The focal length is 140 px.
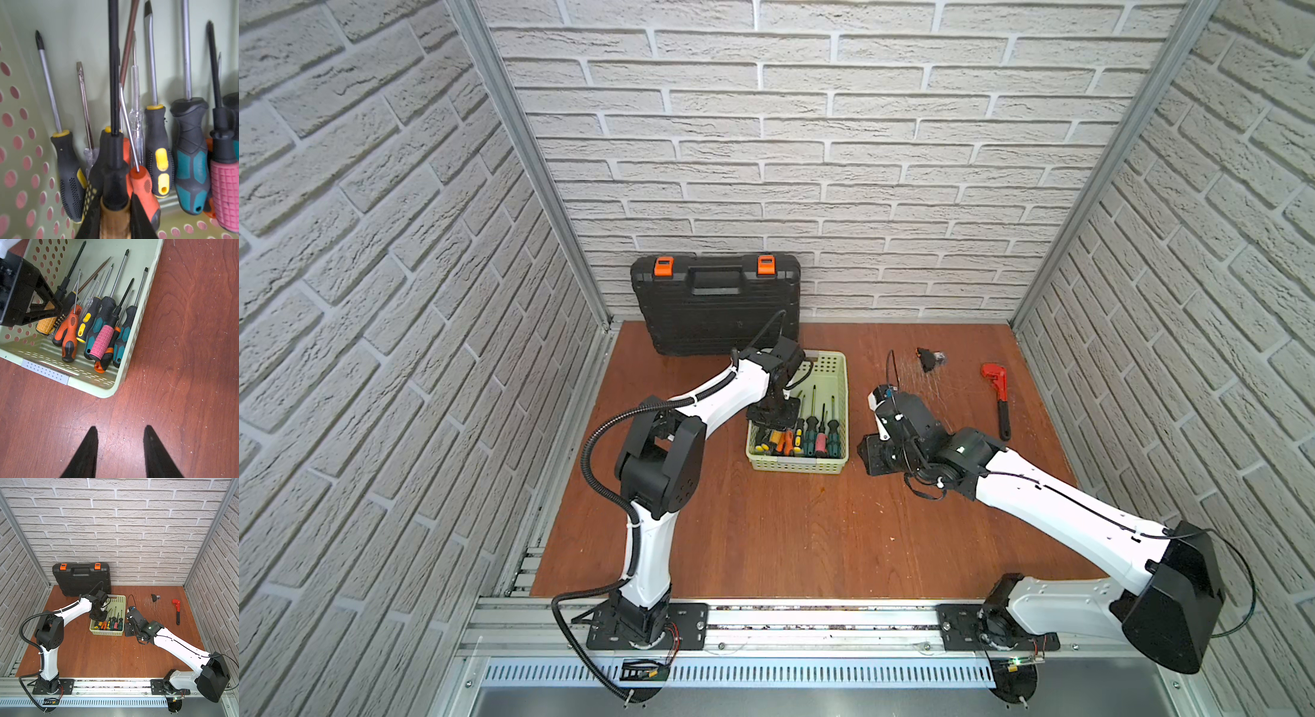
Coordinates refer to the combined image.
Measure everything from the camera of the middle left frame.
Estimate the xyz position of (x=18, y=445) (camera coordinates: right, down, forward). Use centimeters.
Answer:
(-19.6, 15.9, 28.8)

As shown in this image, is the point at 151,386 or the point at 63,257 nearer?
the point at 151,386

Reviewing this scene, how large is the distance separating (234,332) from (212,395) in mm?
100

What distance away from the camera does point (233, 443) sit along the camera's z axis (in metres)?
0.20

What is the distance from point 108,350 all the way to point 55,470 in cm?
22.2

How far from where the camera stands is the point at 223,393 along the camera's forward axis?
0.21 m

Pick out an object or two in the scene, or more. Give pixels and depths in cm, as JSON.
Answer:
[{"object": "desk", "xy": [211, 339], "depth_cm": 22.6}]

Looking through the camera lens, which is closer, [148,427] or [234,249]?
[148,427]

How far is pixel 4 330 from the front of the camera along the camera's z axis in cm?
23.6

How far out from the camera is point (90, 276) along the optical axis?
29.0 centimetres

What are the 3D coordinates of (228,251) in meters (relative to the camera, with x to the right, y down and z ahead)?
(0.190, -0.173, 0.236)

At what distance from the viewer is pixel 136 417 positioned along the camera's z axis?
239 millimetres

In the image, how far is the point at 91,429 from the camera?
9.3 cm

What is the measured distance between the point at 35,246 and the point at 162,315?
9.49 inches

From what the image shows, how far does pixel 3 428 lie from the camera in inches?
11.88

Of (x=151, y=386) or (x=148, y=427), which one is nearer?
(x=148, y=427)

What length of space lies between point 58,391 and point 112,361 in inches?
4.71

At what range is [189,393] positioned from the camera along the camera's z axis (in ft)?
0.74
